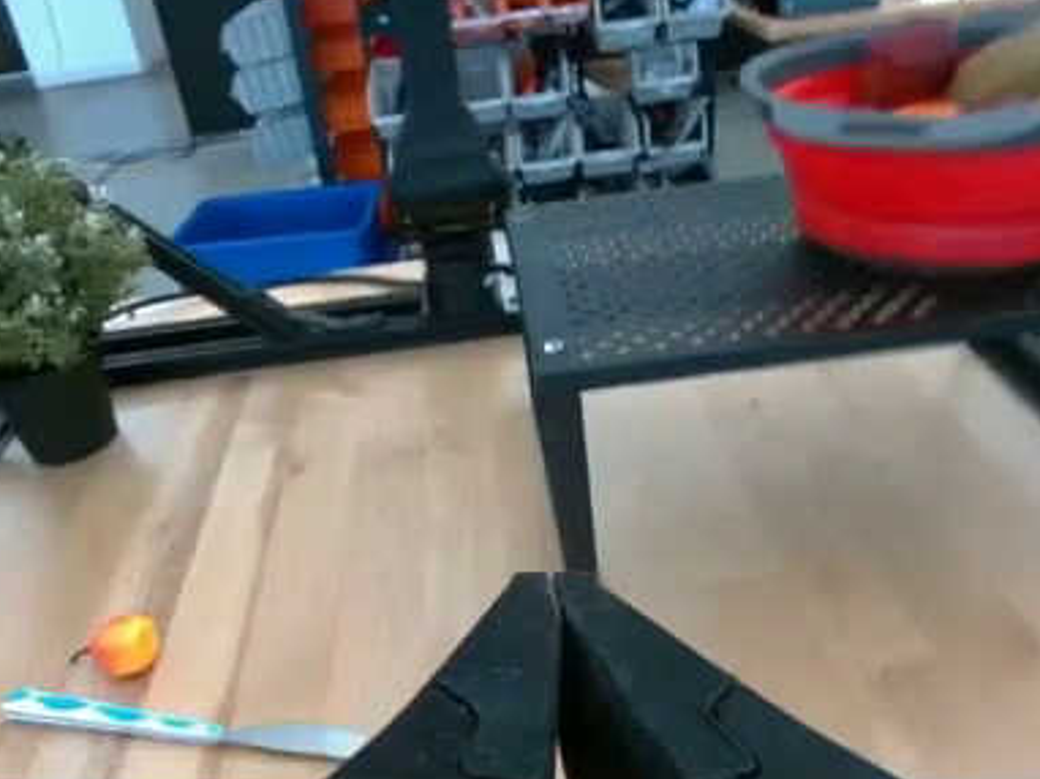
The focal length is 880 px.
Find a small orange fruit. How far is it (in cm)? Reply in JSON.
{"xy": [121, 646], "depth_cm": 44.0}
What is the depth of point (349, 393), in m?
0.671
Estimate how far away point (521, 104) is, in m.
2.237
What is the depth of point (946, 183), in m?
0.352
